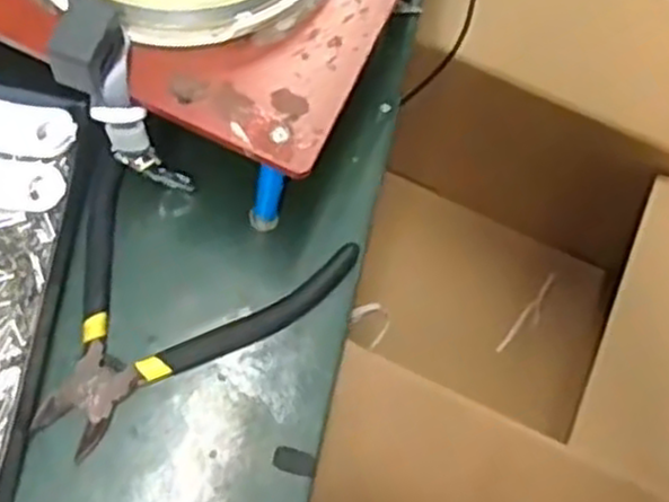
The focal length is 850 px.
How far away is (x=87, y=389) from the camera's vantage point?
350 millimetres

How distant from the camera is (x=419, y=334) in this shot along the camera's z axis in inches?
47.39

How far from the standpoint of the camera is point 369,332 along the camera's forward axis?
1195 millimetres

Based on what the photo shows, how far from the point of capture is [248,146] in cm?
30.6

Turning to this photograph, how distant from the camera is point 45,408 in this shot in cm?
35.1

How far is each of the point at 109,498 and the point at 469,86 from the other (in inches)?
29.63

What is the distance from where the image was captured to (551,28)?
0.971 m

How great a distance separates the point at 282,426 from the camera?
1.194 ft

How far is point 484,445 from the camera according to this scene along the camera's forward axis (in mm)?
826

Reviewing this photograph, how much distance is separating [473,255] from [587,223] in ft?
0.507

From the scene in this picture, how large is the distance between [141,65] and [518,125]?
30.32 inches

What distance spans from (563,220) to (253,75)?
36.42 inches

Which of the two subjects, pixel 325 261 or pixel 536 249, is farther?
pixel 536 249

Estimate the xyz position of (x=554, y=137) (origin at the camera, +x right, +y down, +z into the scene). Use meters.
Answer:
(0.254, -0.134, 1.010)

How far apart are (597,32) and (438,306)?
1.408ft

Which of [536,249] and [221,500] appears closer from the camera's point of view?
[221,500]

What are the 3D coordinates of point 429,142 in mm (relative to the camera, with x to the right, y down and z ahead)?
(122, -143, 1118)

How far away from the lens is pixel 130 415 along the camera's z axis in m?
0.354

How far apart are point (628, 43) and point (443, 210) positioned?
13.30 inches

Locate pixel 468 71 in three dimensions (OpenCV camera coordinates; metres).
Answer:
(0.152, -0.207, 0.979)

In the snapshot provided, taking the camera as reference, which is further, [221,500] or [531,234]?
[531,234]
